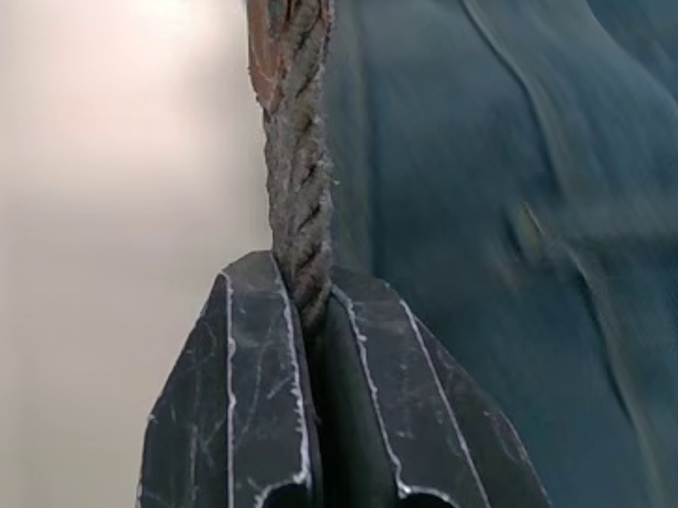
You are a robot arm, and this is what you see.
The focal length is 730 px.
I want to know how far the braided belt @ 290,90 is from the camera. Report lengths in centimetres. 8.1 cm
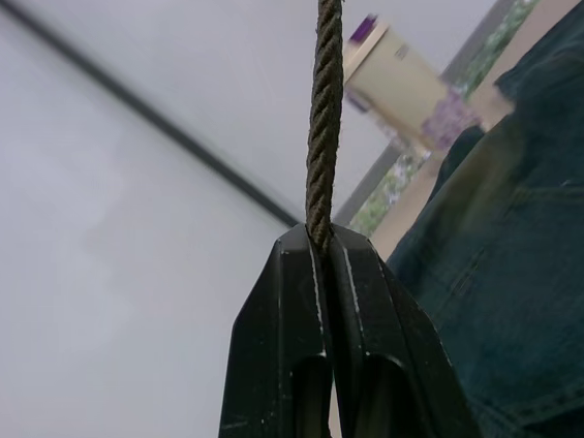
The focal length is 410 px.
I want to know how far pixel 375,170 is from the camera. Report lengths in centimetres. 75.6 cm
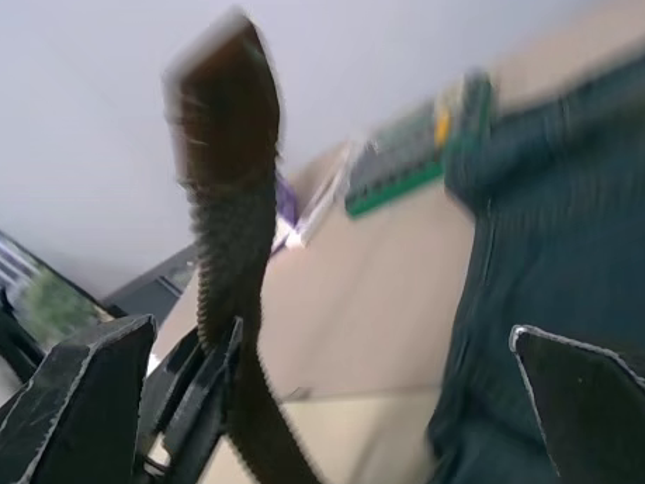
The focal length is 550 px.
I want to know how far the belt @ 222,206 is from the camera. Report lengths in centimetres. 16.7 cm
